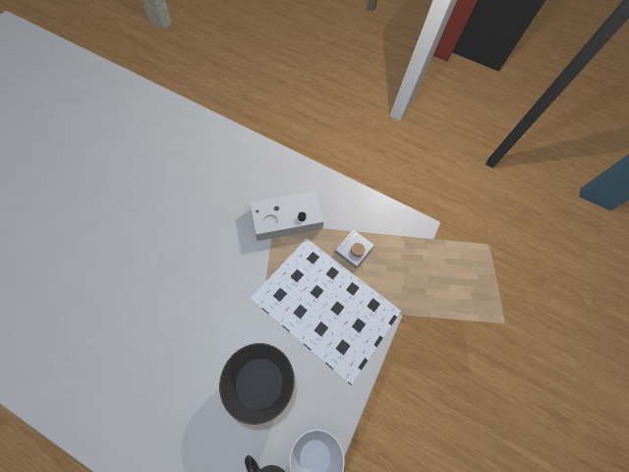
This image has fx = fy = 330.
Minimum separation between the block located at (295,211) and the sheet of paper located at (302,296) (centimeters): 2
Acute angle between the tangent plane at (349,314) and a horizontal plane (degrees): 0
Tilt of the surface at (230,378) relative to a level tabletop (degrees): 70
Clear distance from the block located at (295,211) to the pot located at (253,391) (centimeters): 26
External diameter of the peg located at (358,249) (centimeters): 3
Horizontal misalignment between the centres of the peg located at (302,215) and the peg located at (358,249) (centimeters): 16
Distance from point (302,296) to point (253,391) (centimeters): 23
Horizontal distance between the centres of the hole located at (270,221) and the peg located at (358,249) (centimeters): 23
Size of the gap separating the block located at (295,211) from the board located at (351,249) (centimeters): 7
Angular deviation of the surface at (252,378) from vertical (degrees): 90
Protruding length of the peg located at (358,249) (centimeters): 1
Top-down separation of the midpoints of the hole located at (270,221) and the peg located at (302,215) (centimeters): 8
